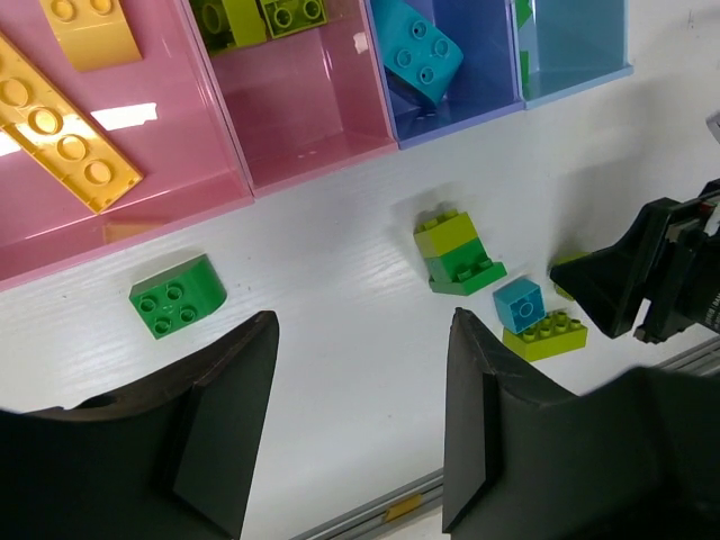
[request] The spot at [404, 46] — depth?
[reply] roughly 9.2 inches
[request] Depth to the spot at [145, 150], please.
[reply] roughly 9.6 inches
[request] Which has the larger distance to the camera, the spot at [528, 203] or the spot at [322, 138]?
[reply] the spot at [528, 203]
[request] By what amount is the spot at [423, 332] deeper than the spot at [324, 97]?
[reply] roughly 3.5 inches
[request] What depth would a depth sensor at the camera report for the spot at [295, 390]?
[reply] roughly 13.1 inches
